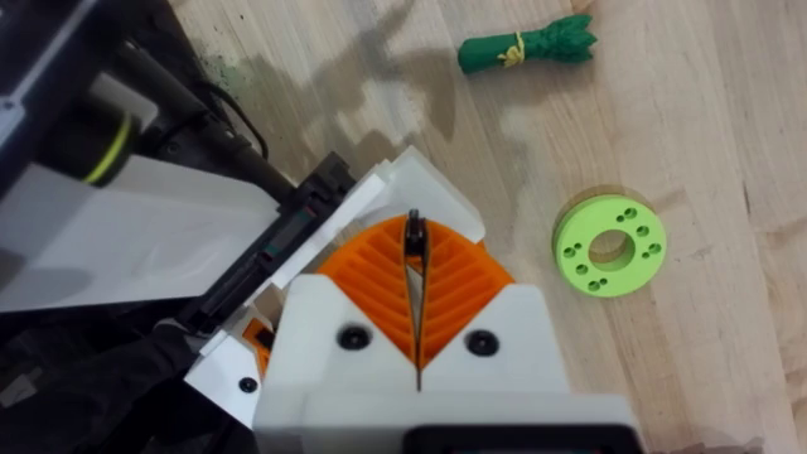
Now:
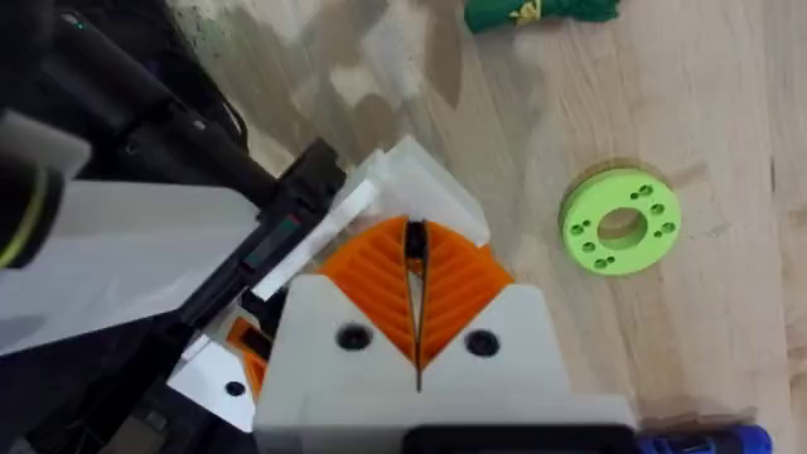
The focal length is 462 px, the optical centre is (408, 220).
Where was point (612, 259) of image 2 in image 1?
[604, 280]
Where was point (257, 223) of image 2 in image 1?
[277, 214]
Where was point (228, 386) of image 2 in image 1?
[242, 382]
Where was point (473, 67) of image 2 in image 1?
[467, 105]
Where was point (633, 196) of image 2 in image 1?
[619, 218]
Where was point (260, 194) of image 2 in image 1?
[279, 192]
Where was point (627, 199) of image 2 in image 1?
[614, 222]
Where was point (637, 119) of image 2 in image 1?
[617, 149]
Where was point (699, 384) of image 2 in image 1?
[702, 412]
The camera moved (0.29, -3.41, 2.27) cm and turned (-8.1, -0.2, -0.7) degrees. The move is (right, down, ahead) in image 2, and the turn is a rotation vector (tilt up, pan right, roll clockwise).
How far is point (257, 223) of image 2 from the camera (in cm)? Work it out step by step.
Match in image 1: (277, 214)
Lens distortion: small
With the camera's turn undone = (277, 214) rotated by (8.1, 0.2, 0.7) degrees = (278, 147)
Disparity in y = 147 - 223 = -76 px
Pixels from centre = 147 - 220 = -73 px
Depth = (focal length · move down - pixels from centre · move ahead) / disparity = (462 · (-3.41) - (-73) · 2.27) / (-76) = (-1575.42 - (-165.71)) / (-76) = -1409.71 / (-76) = 18.5 cm
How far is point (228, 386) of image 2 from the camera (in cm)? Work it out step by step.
Match in image 1: (242, 382)
Lens distortion: small
With the camera's turn undone = (242, 382) rotated by (8.1, 0.2, 0.7) degrees = (249, 310)
Disparity in y = 310 - 386 = -76 px
Pixels from centre = 310 - 220 = 90 px
Depth = (focal length · move down - pixels from centre · move ahead) / disparity = (462 · (-3.41) - 90 · 2.27) / (-76) = (-1575.42 - 204.3) / (-76) = -1779.72 / (-76) = 23.4 cm
